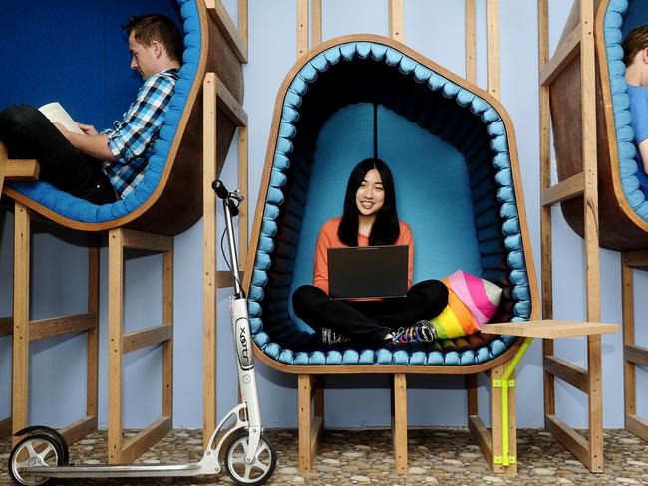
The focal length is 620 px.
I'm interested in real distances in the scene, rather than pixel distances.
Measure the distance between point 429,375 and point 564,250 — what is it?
708mm

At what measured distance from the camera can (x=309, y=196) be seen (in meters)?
2.46

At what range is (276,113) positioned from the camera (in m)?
1.90

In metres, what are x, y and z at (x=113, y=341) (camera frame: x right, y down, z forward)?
(-0.66, 0.31, 1.94)

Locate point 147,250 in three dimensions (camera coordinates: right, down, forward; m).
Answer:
(-0.71, 0.03, 2.48)

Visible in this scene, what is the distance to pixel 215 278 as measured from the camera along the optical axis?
74.5 inches

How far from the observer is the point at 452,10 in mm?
2453

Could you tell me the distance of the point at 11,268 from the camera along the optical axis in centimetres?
254

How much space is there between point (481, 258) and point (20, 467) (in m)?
1.68

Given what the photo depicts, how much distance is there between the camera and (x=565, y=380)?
6.90 feet

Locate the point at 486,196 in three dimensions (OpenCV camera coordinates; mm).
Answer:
(567, -162, 2170)

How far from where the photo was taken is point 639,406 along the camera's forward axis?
2.33 meters

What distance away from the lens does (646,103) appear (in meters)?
1.97

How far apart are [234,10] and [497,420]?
1822 mm

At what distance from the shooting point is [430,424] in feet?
7.81

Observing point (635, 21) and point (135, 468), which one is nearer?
point (135, 468)

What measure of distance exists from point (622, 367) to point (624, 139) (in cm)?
95

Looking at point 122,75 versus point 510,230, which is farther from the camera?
point 122,75

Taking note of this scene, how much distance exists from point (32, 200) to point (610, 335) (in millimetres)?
2115

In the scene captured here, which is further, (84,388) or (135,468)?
(84,388)

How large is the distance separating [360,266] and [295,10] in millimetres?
1113
